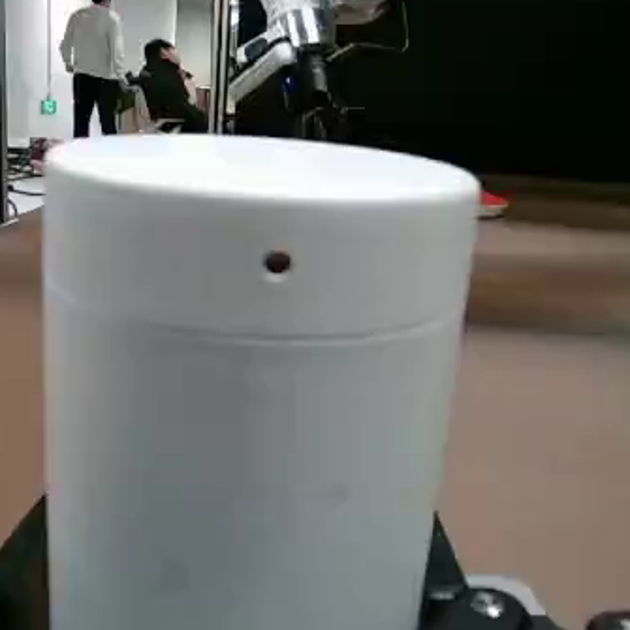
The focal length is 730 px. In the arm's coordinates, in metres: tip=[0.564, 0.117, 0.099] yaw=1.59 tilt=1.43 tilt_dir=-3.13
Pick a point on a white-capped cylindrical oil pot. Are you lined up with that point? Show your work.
White-capped cylindrical oil pot: at (245, 384)
Where the gripper would land, going straight down: below the image
Offset right in the image ~ 0.004 m
Offset up in the image ~ -0.059 m (as if seen from straight overhead; perspective puts the point's pixel above the landing spot)
Image right, in the arm's axes = (cos(yaw), sin(yaw)) = (cos(1.59), sin(1.59)) = (-0.019, 1.000)
Image up, in the arm's axes = (-sin(yaw), cos(yaw)) = (-1.000, -0.019)
Move = offset right * image right + offset up * image up = 0.004 * (-0.019, 1.000) + (-0.059) * (-1.000, -0.019) = (0.059, 0.005) m
Goal = tip + move = (0.564, 0.117) + (0.059, 0.005) = (0.623, 0.122) m
Distance to move = sqrt(0.059**2 + 0.005**2) = 0.059 m
Lined up (within 0.02 m)? 0.059 >= 0.02, so no
